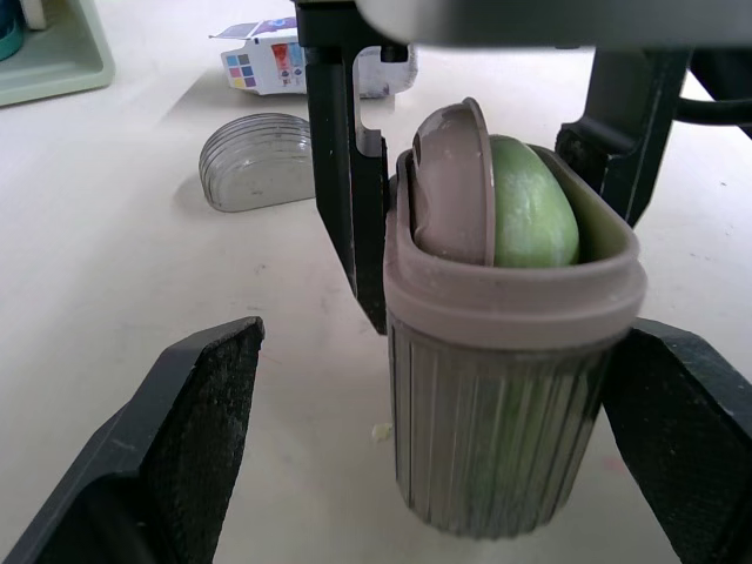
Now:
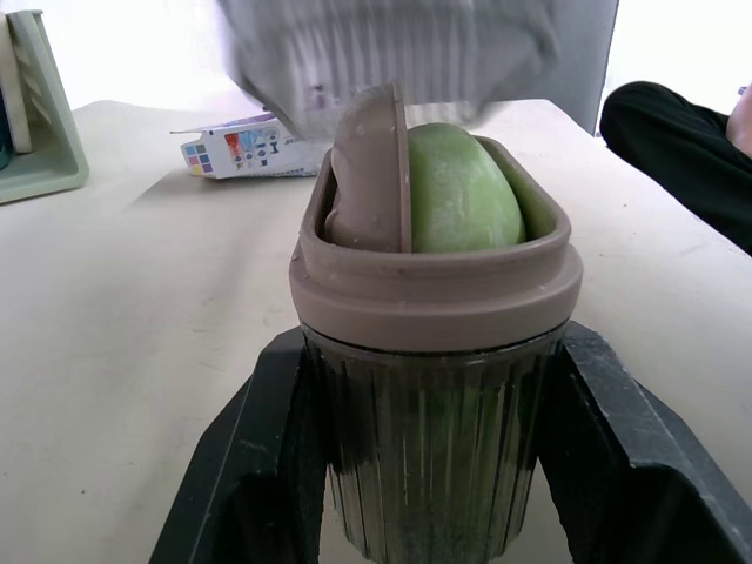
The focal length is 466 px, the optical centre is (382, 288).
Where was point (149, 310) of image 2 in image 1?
[198, 273]
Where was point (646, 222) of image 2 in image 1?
[747, 213]
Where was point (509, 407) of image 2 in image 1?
on the gripper
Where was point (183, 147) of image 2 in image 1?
[224, 56]
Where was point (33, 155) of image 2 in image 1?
[48, 34]
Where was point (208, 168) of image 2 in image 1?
[251, 82]
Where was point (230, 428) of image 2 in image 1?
on the gripper
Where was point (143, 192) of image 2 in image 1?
[177, 101]
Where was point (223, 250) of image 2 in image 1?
[272, 199]
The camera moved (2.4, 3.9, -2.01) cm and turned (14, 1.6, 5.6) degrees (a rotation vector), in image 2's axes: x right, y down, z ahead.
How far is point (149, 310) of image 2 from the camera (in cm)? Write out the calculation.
Same point in image 1: (198, 273)
Lens distortion: small
With the camera's turn undone = (198, 273) rotated by (-14, -1.6, -5.6) degrees = (183, 408)
Disparity in y = 408 − 310 = 98 px
Pixels from centre = 408 − 288 = 120 px
Depth = (focal length × move down − pixels from centre × move ahead) ÷ disparity = (466 × 3.9 − 120 × (-2.01)) ÷ 98 = (1817.4 − (-241.2)) ÷ 98 = 2058.6 ÷ 98 = 21.0 cm
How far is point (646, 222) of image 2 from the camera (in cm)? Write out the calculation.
Same point in image 1: (747, 213)
Lens distortion: small
With the camera's turn undone = (747, 213) rotated by (-14, -1.6, -5.6) degrees = (717, 294)
Disparity in y = 294 − 222 = 72 px
Pixels from centre = 294 − 288 = 6 px
Depth = (focal length × move down − pixels from centre × move ahead) ÷ disparity = (466 × 3.9 − 6 × (-2.01)) ÷ 72 = (1817.4 − (-12.06)) ÷ 72 = 1829.46 ÷ 72 = 25.4 cm
